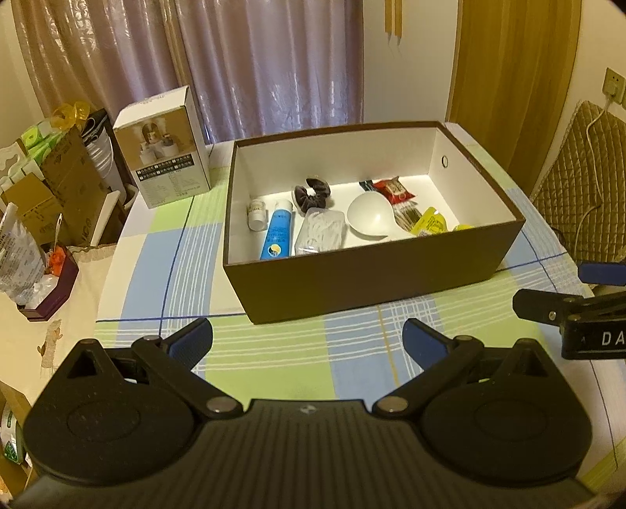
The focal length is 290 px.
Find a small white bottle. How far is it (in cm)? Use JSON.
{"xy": [256, 213], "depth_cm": 43.5}
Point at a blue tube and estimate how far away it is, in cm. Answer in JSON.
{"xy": [279, 235], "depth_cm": 40.8}
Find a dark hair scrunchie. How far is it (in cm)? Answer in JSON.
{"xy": [316, 197], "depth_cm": 44.5}
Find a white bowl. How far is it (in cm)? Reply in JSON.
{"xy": [370, 215], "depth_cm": 42.4}
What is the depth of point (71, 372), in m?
0.06
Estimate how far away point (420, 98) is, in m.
0.78
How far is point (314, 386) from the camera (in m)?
0.29
